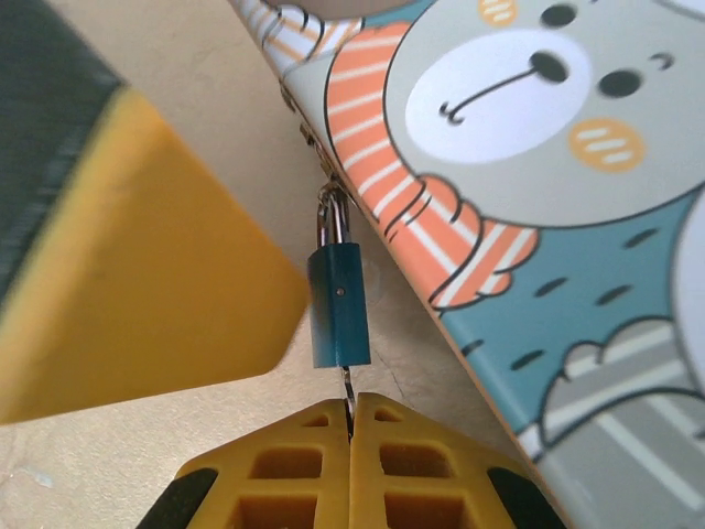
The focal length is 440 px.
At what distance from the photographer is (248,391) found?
0.13 m

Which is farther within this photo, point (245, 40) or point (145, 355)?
point (245, 40)

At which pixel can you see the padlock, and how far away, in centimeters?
(335, 304), 8.5 centimeters

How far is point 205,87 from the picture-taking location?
0.19 meters

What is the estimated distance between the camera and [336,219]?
0.09 m

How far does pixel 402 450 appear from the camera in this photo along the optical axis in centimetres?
7.2

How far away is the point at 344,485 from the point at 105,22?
11.21 inches

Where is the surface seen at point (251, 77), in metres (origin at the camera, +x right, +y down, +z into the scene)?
(-0.042, -0.079, 0.186)

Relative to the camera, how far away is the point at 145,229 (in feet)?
0.14

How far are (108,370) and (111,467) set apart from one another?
122 millimetres

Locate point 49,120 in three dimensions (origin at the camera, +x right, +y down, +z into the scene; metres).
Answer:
(-0.028, -0.013, 0.039)

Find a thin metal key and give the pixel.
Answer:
(348, 388)

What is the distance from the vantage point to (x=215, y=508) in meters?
0.06

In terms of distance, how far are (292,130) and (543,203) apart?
0.14 metres

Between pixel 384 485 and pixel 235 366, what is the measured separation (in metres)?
0.03

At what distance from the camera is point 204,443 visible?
0.13 m

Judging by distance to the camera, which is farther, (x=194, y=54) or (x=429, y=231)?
(x=194, y=54)

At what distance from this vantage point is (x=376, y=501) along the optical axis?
5.7 cm

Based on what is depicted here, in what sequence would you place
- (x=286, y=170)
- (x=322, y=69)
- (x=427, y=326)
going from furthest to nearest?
(x=286, y=170) > (x=427, y=326) > (x=322, y=69)
